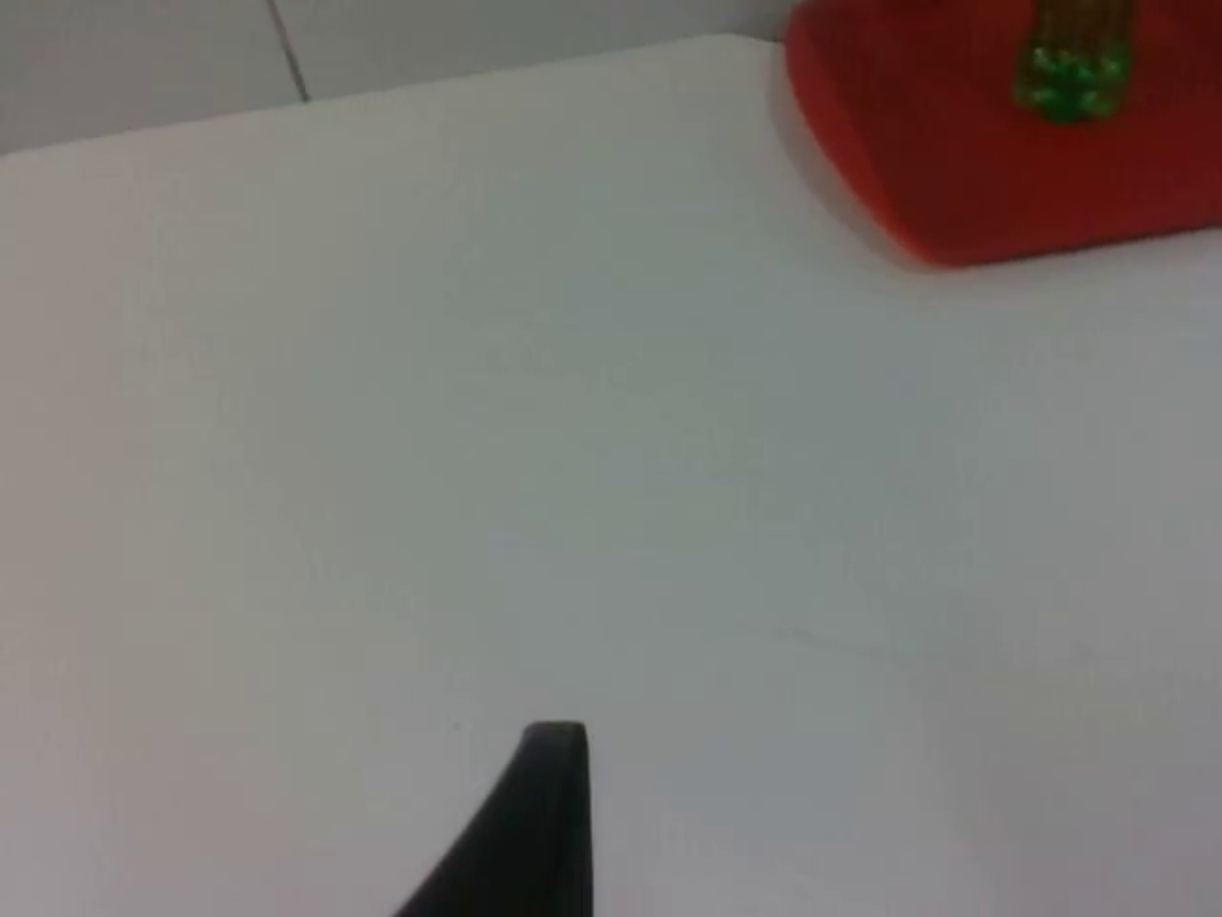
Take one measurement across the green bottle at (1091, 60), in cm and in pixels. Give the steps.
True size ≈ 5.8 cm
Edge pixels: (1021, 56), (1131, 63)
Apparent size = √((1131 - 1021)² + (63 - 56)²) = 110 px
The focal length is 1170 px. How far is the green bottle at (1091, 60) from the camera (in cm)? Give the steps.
Depth = focal length × true size / apparent size = 1170 × 5.8 / 110 = 61.7 cm
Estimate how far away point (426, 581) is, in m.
0.494
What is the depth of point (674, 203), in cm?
64.8
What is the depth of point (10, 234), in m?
0.673
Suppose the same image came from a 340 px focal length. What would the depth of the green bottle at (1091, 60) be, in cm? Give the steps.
Depth = focal length × true size / apparent size = 340 × 5.8 / 110 = 17.9 cm
